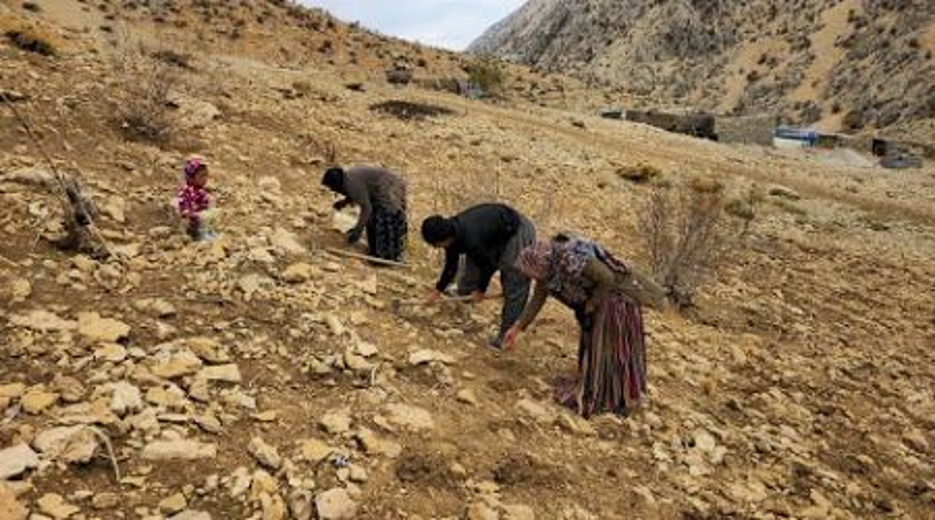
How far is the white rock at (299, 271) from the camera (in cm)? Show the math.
Edge pixels: (280, 274), (313, 271)
Physical size ≈ 22.1 cm
Size in pixels = √((313 - 280)² + (274 - 271)²) = 33 px
Focal length ≈ 810 px
Distance = focal length · physical size / size in pixels = 810 · 22.1 / 33 = 542.5 cm
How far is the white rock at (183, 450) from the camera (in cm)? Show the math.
Edge pixels: (142, 449), (216, 449)
Physical size ≈ 31.5 cm
Size in pixels = 216 - 142 = 74 px
Distance = focal length · physical size / size in pixels = 810 · 31.5 / 74 = 344.8 cm
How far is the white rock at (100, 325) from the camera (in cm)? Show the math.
Edge pixels: (77, 319), (128, 335)
Physical size ≈ 27.2 cm
Size in pixels = √((128 - 77)² + (335 - 319)²) = 53 px
Distance = focal length · physical size / size in pixels = 810 · 27.2 / 53 = 415.7 cm
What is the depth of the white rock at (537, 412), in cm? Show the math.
Edge pixels: (517, 400), (554, 421)
Physical size ≈ 23.9 cm
Size in pixels = √((554 - 517)² + (421 - 400)²) = 43 px
Distance = focal length · physical size / size in pixels = 810 · 23.9 / 43 = 450.2 cm
